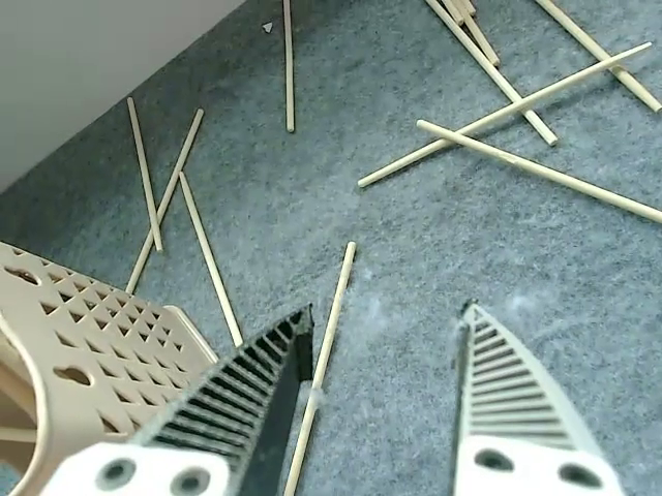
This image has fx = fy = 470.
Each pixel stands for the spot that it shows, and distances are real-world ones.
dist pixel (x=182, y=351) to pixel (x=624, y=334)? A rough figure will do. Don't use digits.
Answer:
Twenty-five centimetres
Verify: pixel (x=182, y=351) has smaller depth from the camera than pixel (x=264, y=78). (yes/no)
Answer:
Yes
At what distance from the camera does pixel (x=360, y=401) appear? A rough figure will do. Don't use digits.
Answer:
Twenty-seven centimetres
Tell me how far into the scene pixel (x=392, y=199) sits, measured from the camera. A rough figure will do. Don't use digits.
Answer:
Thirty-one centimetres
